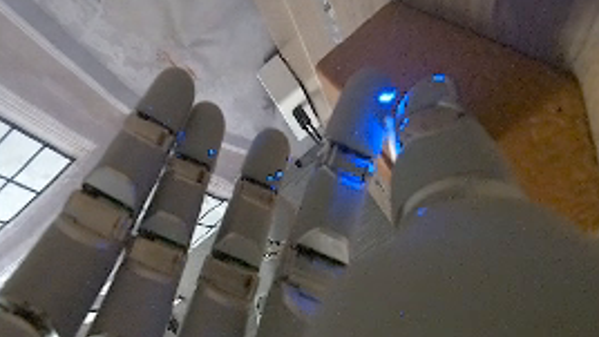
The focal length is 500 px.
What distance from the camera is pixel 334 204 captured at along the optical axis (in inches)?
5.28

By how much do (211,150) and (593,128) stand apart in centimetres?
10.3

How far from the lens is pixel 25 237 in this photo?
2.337ft

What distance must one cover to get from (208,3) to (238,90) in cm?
19.1

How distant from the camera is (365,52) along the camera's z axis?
21.2 centimetres

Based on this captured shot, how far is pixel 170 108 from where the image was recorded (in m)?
0.14

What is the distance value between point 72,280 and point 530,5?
0.414 ft

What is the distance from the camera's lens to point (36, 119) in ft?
1.91

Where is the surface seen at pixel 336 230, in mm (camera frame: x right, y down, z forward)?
(9, 15, 130)

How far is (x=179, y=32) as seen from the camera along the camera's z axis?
666 mm

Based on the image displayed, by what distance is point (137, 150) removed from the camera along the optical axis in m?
0.12

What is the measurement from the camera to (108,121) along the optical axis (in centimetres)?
67.4

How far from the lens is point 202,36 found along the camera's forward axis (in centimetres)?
70.3

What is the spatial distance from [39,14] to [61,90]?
0.328ft

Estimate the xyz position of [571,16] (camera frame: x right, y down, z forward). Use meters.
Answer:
(0.060, -0.030, 0.132)

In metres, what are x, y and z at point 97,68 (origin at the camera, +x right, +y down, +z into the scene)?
(-0.247, -0.111, 0.599)
